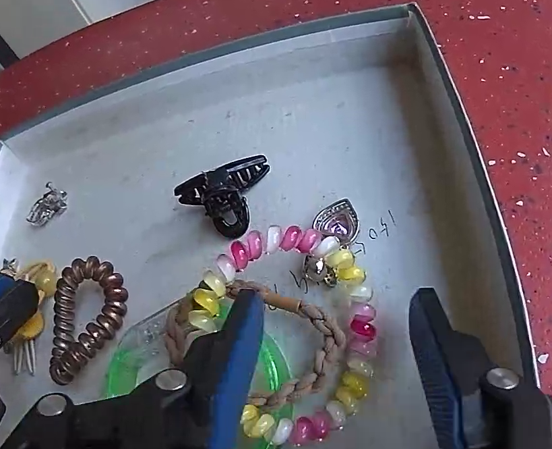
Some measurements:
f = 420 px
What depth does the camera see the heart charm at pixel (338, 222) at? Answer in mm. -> Approximately 156 mm.
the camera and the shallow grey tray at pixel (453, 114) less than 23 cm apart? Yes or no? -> Yes
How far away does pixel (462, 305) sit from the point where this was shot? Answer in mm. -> The depth is 132 mm.
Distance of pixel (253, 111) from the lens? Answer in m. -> Roughly 0.212 m.
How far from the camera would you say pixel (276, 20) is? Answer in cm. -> About 25.6 cm.
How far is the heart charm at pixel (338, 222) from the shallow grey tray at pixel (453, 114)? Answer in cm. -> I get 6.0 cm.
